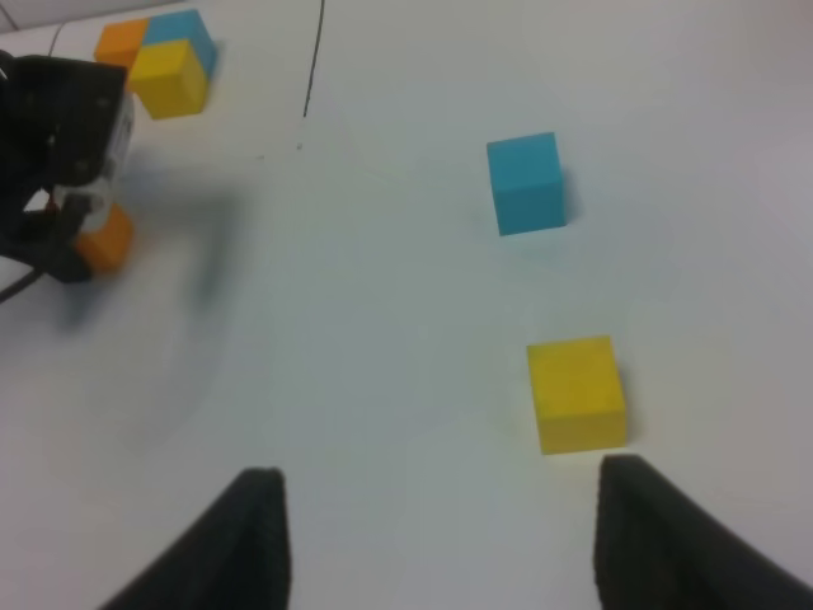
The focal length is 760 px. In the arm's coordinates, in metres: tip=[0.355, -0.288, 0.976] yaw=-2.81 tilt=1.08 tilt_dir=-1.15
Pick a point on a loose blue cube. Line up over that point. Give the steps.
Loose blue cube: pixel (527, 182)
Where the gripper would land: below the image
Gap right in the image ≈ 0.034 m
Gap up in the image ≈ 0.275 m
Image right, in the arm's axes = (cos(yaw), sin(yaw)) = (cos(-2.81), sin(-2.81)) = (-0.946, -0.326)
Image up, in the arm's axes = (-sin(yaw), cos(yaw)) = (0.326, -0.946)
Move = gap right × image right + gap up × image up = 0.034 × (-0.946, -0.326) + 0.275 × (0.326, -0.946) = (0.057, -0.271) m
Target = tip + move = (0.355, -0.288) + (0.057, -0.271) = (0.412, -0.559) m
Length of the move = √(0.057² + (-0.271)²) = 0.277 m
Already lined up (within 0.02 m)? 0.277 ≥ 0.02, so no
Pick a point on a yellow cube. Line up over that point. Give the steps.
Yellow cube: pixel (578, 393)
Where the gripper would land: below the image
Gap right in the image ≈ 0.042 m
Gap up in the image ≈ 0.141 m
Image right, in the arm's axes = (cos(yaw), sin(yaw)) = (cos(-2.81), sin(-2.81)) = (-0.946, -0.326)
Image up, in the arm's axes = (-sin(yaw), cos(yaw)) = (0.326, -0.946)
Move = gap right × image right + gap up × image up = 0.042 × (-0.946, -0.326) + 0.141 × (0.326, -0.946) = (0.006, -0.147) m
Target = tip + move = (0.355, -0.288) + (0.006, -0.147) = (0.361, -0.435) m
Length of the move = √(0.006² + (-0.147)²) = 0.147 m
Already lined up (within 0.02 m)? 0.147 ≥ 0.02, so no
